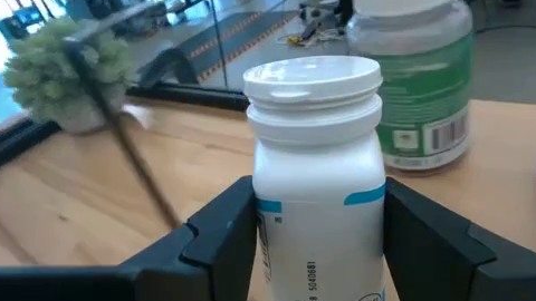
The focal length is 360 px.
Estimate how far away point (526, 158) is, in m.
0.207
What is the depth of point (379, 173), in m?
0.093
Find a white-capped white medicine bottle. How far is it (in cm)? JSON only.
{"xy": [316, 203], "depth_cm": 9.0}
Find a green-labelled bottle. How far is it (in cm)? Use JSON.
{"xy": [417, 70], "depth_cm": 17.6}
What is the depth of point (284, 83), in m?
0.088
